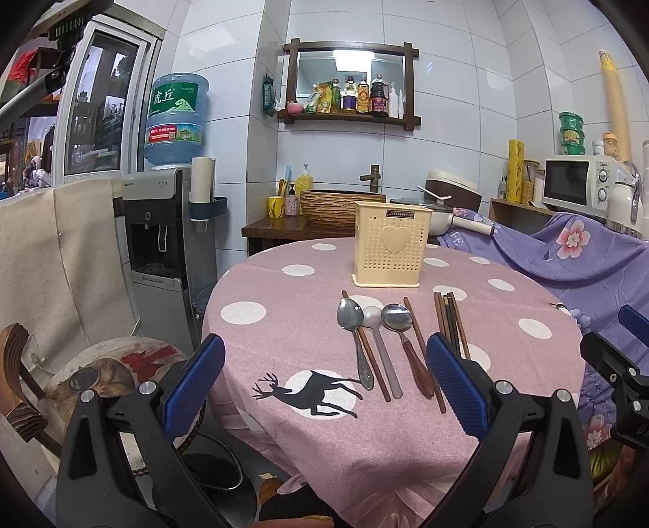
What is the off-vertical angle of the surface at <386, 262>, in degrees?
Approximately 3 degrees.

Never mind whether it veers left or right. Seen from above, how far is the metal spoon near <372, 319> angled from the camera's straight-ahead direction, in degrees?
Approximately 1 degree.

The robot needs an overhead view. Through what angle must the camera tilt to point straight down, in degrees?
Approximately 71 degrees.

